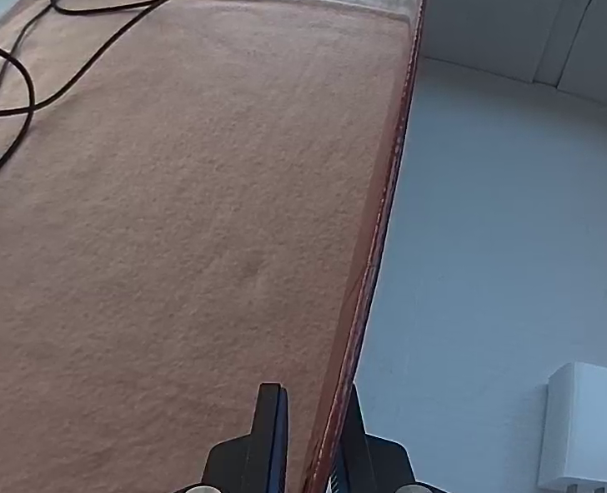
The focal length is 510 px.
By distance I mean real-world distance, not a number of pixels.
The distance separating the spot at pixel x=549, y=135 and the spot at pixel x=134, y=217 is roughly twenty-three centimetres.
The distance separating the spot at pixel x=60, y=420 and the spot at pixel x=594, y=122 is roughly thirty-three centimetres.
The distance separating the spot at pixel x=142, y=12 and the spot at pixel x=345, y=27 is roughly fifteen centimetres.
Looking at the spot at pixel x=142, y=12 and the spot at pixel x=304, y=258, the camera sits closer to the spot at pixel x=304, y=258.
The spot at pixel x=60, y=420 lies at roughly eighteen centimetres from the camera.
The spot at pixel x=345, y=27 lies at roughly thirty-three centimetres from the camera.
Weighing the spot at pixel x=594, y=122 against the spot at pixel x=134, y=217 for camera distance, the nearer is the spot at pixel x=134, y=217.
